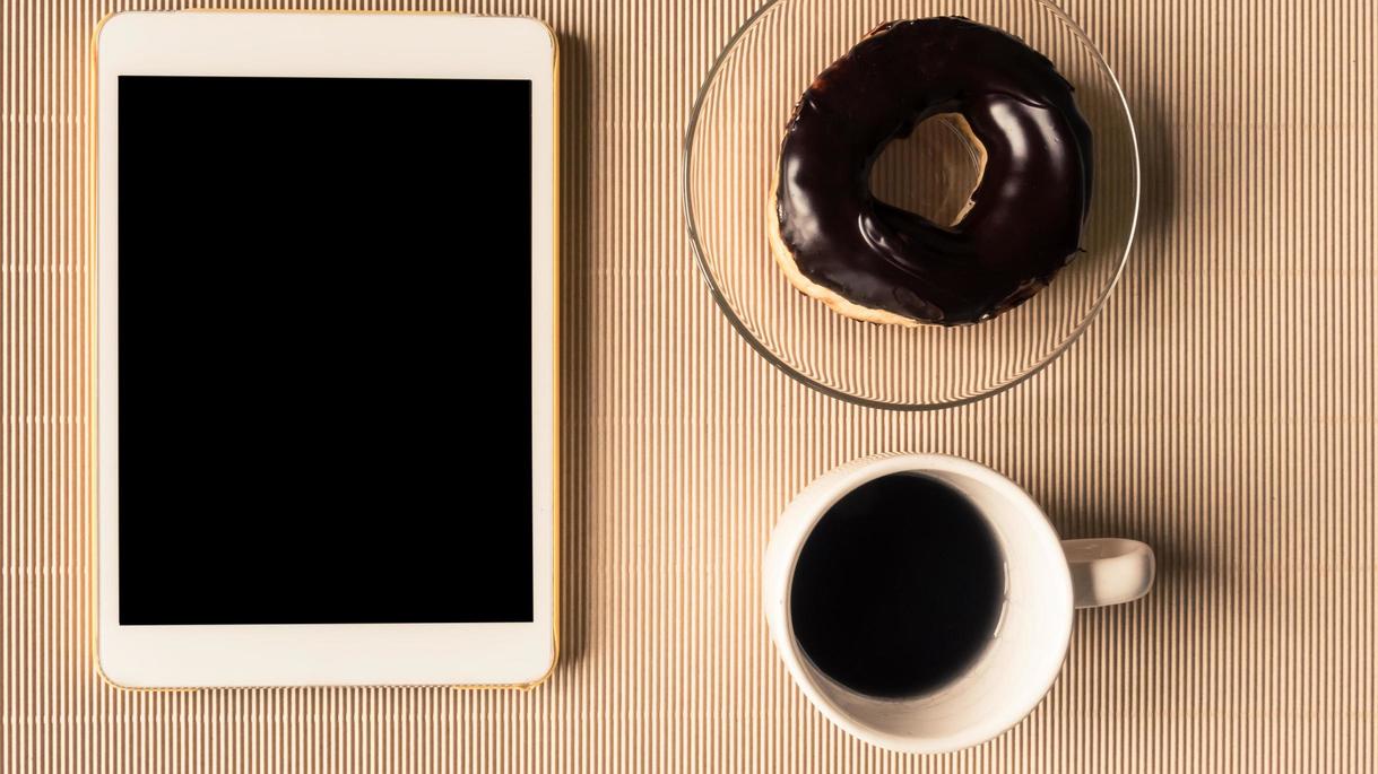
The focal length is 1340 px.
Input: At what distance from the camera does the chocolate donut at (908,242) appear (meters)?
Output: Around 0.369 meters.
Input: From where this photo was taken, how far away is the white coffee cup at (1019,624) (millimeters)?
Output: Around 378 millimeters.
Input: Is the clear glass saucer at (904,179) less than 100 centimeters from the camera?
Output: Yep.
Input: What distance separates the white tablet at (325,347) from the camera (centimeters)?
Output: Around 39.9 centimeters.
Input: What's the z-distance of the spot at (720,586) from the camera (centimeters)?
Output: Around 41.4 centimeters.
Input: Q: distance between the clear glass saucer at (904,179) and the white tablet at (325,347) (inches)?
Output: Around 7.0 inches.
